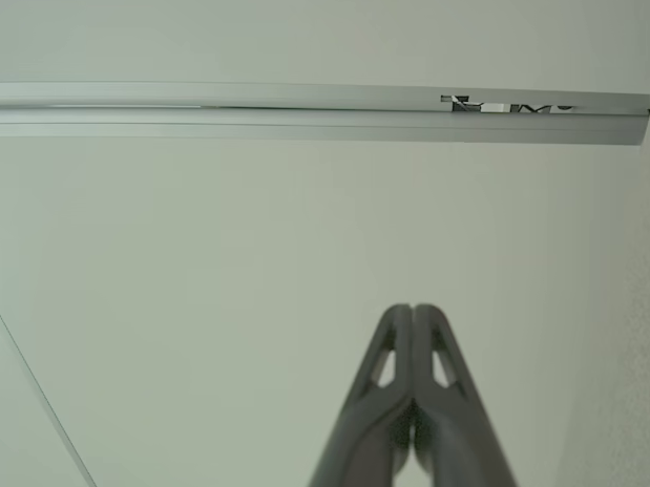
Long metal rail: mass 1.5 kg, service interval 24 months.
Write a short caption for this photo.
Robot gripper facing a pale panelled surface

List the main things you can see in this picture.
A two-fingered gripper, a long metal rail and a plain pale surface are in view.

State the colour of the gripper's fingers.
The gripper's fingers are grey.

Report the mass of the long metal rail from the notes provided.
The long metal rail has a mass of 1.5 kg.

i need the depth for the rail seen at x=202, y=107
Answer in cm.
Roughly 71.2cm from the viewpoint.

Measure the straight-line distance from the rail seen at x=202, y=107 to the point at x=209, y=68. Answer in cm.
~5.0cm

